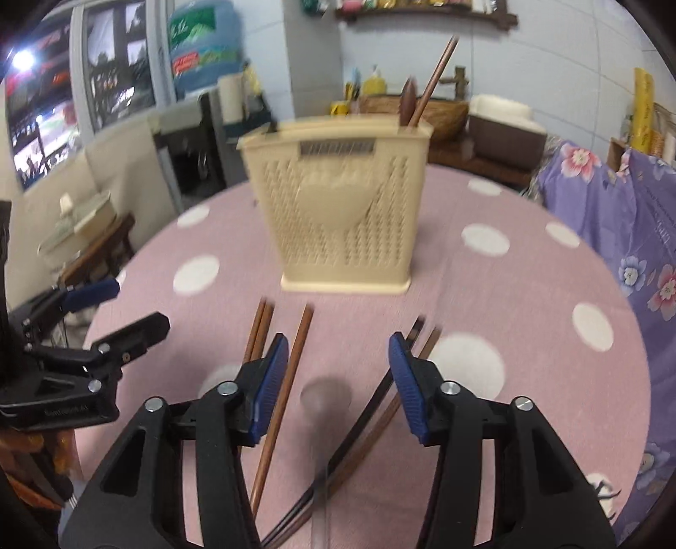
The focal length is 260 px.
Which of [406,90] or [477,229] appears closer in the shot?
[406,90]

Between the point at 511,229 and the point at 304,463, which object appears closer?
the point at 304,463

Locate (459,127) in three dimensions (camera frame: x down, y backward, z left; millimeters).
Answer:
(-466, -676, -390)

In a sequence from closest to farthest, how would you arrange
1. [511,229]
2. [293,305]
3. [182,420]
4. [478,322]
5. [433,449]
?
[182,420] < [433,449] < [478,322] < [293,305] < [511,229]

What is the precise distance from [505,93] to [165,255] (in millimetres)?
1239

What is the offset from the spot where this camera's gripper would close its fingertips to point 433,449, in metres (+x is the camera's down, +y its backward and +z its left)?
(0.086, -0.010, -0.064)

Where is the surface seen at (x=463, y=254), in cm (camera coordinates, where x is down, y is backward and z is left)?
(-2.2, -29.2, -15.3)

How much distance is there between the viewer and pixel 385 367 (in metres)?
0.20

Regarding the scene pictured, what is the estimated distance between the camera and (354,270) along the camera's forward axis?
24.3cm

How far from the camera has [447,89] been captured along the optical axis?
0.81 meters

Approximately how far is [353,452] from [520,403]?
125mm

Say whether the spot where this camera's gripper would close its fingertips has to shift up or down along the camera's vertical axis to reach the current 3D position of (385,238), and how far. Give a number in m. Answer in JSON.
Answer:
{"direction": "up", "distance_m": 0.065}

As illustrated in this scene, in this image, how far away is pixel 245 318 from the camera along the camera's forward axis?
24.5 cm

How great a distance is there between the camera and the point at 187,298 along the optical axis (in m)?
0.27

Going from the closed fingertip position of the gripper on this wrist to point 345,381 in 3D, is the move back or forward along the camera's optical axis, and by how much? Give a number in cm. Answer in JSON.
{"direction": "forward", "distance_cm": 5.9}

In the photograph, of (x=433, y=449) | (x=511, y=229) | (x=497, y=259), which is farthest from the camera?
(x=511, y=229)

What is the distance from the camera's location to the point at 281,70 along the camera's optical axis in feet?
2.32

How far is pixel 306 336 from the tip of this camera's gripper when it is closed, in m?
0.10

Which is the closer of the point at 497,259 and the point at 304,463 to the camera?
the point at 304,463

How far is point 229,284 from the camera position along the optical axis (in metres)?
0.28

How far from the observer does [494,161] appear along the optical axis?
568 millimetres

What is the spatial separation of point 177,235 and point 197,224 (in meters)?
0.04

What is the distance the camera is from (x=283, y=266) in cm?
25.2

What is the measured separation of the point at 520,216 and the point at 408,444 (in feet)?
1.30

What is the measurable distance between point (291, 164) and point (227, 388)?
0.15 metres

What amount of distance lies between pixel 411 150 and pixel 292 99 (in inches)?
33.47

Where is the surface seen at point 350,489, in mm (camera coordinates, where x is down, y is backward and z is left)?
(141, -125, -8)
